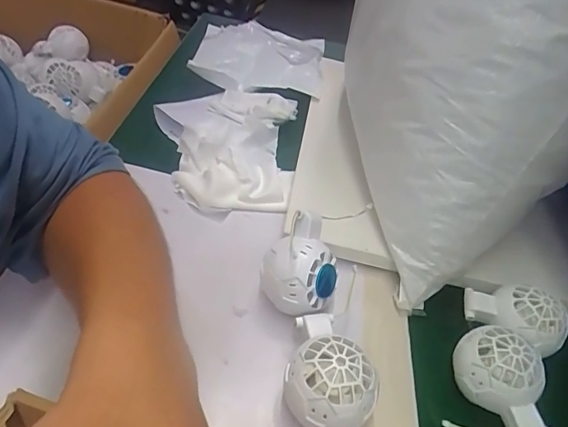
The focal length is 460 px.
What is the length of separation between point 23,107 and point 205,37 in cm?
54.6

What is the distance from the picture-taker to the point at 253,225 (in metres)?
0.46

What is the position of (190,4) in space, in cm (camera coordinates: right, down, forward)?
(-54.6, -121.9, 268.3)

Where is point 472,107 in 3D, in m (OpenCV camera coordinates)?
(0.144, -0.081, 0.351)

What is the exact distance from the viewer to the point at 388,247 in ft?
1.35

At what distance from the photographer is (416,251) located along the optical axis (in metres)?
0.39

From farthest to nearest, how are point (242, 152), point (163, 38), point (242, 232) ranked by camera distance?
1. point (163, 38)
2. point (242, 152)
3. point (242, 232)

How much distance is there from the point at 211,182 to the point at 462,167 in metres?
0.24

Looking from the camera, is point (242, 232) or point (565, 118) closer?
point (565, 118)

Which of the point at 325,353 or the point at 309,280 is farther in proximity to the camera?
the point at 309,280

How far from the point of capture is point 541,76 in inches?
13.41

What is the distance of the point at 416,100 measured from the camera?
15.02 inches

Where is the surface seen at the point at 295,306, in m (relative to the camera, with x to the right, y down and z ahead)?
(0.009, 0.072, 0.355)

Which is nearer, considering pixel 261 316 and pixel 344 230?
pixel 261 316

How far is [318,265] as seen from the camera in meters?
0.35

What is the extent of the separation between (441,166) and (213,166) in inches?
9.10

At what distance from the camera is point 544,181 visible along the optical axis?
0.38 meters

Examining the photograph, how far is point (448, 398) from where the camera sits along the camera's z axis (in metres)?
0.43

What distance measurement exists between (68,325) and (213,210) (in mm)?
166

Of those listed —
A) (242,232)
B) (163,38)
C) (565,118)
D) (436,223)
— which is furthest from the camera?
(163,38)

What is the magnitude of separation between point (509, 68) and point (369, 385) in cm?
25.1

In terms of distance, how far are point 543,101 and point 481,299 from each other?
165 mm

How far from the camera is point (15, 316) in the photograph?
34.3 centimetres
